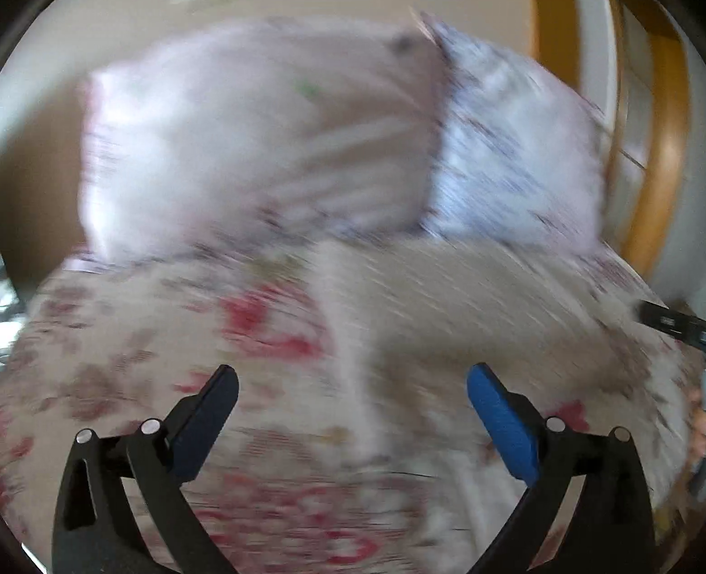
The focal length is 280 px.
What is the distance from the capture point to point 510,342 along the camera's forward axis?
214 millimetres

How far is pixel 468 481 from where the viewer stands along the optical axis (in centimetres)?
12.1

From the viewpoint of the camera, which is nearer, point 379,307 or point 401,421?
point 401,421

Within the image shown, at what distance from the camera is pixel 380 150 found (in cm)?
31.7

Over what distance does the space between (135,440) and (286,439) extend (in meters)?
0.11

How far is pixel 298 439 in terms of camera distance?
0.14 m

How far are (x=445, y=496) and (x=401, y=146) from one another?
36.6 cm

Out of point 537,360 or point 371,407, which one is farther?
point 537,360

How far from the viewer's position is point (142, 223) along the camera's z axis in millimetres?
270

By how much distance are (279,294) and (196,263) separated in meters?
0.13

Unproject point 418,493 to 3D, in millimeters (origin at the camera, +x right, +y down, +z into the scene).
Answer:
(36, 113, 118)

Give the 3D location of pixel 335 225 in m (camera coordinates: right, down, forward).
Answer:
(-0.022, -0.078, 0.344)

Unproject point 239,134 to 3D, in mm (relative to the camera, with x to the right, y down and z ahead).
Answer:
(-122, -164, 249)

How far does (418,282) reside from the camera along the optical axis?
0.928 feet

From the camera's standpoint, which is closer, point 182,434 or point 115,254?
point 182,434

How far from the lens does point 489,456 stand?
13.3 centimetres

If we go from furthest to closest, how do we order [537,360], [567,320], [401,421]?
[567,320] → [537,360] → [401,421]

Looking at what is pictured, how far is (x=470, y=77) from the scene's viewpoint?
1.043ft

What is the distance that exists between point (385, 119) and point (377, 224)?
14.0cm

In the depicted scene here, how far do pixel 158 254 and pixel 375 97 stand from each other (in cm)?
34.6

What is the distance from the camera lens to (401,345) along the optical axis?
8.34 inches

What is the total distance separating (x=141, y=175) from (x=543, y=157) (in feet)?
1.86

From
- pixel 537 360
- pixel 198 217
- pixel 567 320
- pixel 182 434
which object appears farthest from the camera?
pixel 198 217
